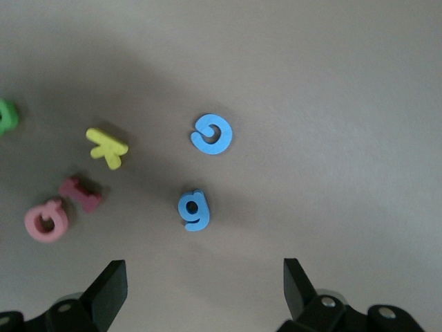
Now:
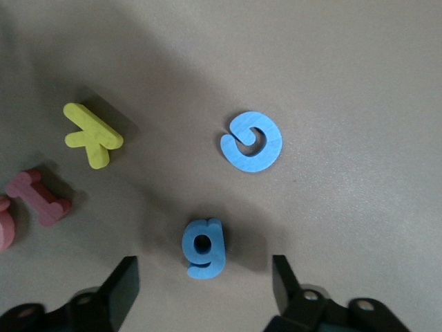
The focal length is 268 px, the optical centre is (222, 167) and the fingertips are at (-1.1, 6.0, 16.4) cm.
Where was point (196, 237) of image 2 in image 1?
[187, 203]
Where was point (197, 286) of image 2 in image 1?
[194, 236]
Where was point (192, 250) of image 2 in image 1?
[185, 212]
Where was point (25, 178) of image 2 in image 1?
[69, 183]
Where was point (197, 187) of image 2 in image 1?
[182, 170]
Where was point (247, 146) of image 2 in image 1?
[209, 137]
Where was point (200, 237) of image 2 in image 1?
[190, 203]
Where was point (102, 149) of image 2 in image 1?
[115, 156]
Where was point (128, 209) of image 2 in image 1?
[139, 193]
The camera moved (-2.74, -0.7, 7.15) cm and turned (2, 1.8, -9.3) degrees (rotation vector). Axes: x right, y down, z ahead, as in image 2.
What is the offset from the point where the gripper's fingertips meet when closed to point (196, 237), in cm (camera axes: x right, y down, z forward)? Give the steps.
Match in image 1: (187, 203)
Lens distortion: small
Without the rotation = (187, 203) rotated by (-2, -1.8, 9.3) degrees = (172, 206)
Disparity in y = 206 - 237 = -31 px
Pixels from centre = 206 - 167 = 39 px
Depth = (focal length * move down - pixels from centre * move ahead) / disparity = (268 * (-0.7) - 39 * 7.15) / (-31) = (-187.6 - 278.85) / (-31) = -466.45 / (-31) = 15.0 cm
Right of the camera = (x - centre x) * depth / focal length = (196 - 222) * 15.0 / 268 = -1.5 cm
Down from the camera = (y - centre y) * depth / focal length = (237 - 167) * 15.0 / 268 = 3.9 cm
Offset = (right, down, depth) - fingertips = (-1.5, 3.9, 15.0) - (-1.1, 6.0, 16.4) = (-0.4, -2.1, -1.4) cm
Is that point where the fingertips would close? no
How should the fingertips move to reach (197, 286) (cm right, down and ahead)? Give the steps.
Match in image 1: (194, 236)
Lens distortion: small
Without the rotation = (194, 236) rotated by (-2, -1.8, 9.3) degrees = (173, 240)
Disparity in y = 240 - 286 = -46 px
Pixels from centre = 240 - 167 = 73 px
Depth = (focal length * move down - pixels from centre * move ahead) / disparity = (268 * (-0.7) - 73 * 7.15) / (-46) = (-187.6 - 521.95) / (-46) = -709.55 / (-46) = 15.4 cm
Right of the camera = (x - centre x) * depth / focal length = (197 - 222) * 15.4 / 268 = -1.4 cm
Down from the camera = (y - centre y) * depth / focal length = (286 - 167) * 15.4 / 268 = 6.8 cm
Offset = (right, down, depth) - fingertips = (-1.4, 6.8, 15.4) - (-1.1, 6.0, 16.4) = (-0.3, 0.8, -1.0) cm
Is that point where the fingertips would close? yes
